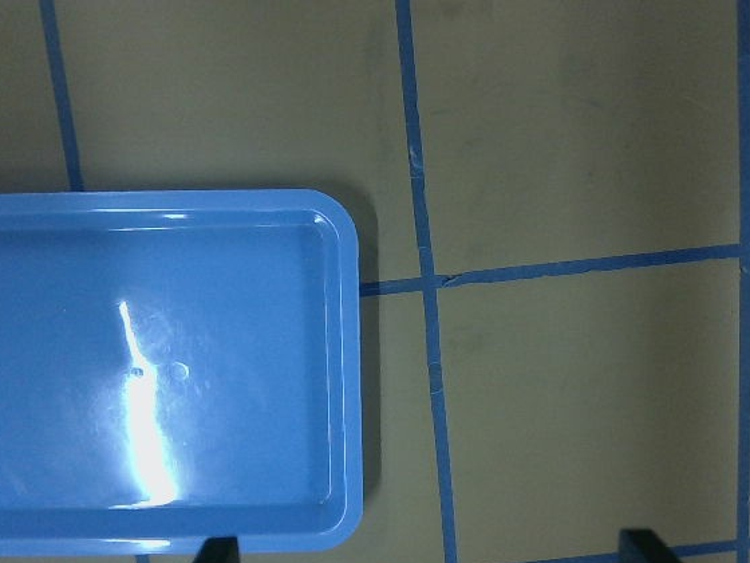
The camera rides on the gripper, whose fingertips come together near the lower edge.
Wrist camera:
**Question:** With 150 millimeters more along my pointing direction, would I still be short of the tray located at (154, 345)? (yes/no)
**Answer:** yes

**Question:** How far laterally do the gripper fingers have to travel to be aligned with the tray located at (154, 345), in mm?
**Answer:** left: 181 millimeters

